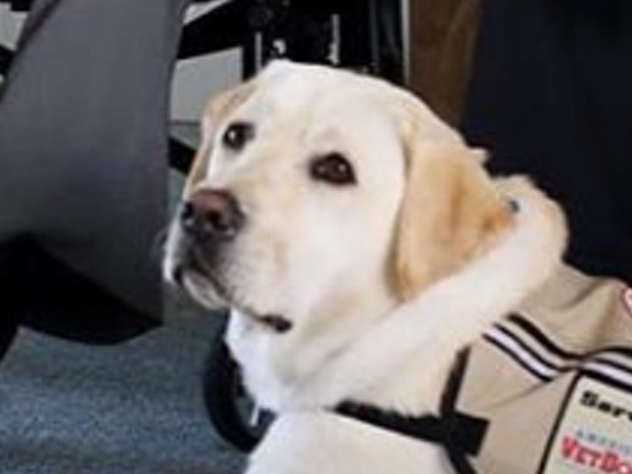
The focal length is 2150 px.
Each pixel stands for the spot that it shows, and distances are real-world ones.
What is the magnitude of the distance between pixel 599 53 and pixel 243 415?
1.33 ft

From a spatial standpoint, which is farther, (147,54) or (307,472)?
(147,54)

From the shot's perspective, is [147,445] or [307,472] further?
[147,445]

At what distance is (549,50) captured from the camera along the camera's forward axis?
1.57 meters

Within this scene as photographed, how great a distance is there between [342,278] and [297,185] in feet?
0.21

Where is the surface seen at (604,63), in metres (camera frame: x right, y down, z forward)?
(0.21, -0.13, 1.57)

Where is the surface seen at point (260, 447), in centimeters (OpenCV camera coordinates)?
(-3, 13, 130)

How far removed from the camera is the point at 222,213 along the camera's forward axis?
1205 millimetres

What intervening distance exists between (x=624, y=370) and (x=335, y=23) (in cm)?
78

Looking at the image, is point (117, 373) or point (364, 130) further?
point (117, 373)

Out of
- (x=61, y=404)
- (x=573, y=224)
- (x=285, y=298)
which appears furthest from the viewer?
(x=61, y=404)

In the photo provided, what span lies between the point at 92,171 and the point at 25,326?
155 mm

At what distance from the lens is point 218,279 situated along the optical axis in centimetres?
121

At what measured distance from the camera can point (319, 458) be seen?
1.25 m

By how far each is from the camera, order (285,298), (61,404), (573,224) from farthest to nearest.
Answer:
(61,404)
(573,224)
(285,298)

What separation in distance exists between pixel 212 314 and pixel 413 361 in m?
0.98

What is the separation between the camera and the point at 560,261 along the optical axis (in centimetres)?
131

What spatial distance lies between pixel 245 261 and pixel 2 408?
67cm

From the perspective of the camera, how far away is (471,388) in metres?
1.25

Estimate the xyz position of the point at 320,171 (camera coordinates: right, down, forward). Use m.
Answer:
(0.00, -0.04, 1.24)

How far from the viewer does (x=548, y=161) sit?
1.58 meters

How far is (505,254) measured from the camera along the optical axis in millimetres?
1277

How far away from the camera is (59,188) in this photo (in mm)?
1549
